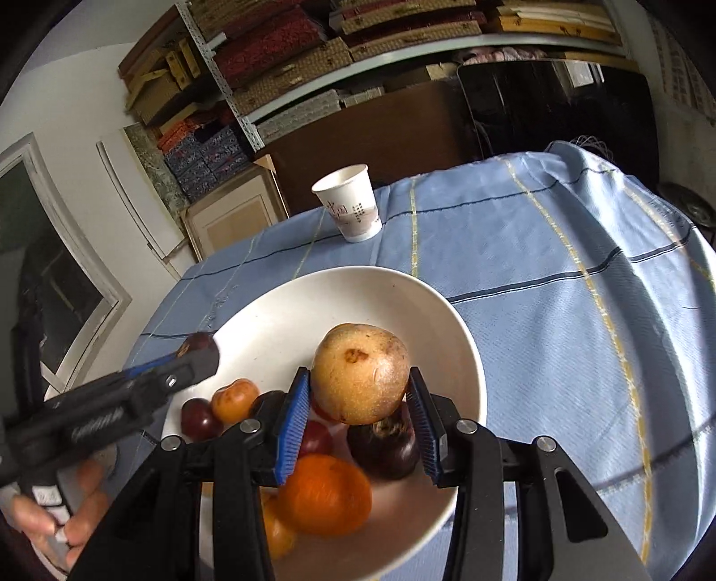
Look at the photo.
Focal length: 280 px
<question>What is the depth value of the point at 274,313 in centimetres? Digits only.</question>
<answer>26.3</answer>
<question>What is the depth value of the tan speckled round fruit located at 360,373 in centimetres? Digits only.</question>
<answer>10.5</answer>
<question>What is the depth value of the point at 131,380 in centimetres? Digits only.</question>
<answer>8.8</answer>
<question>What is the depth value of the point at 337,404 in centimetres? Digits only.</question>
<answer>10.5</answer>
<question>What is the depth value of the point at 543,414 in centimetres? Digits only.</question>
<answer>12.7</answer>
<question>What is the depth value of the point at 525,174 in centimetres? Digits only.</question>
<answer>31.5</answer>
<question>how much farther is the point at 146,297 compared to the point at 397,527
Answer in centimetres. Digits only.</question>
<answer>100.4</answer>
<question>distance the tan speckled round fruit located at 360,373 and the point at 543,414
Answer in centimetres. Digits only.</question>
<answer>11.6</answer>
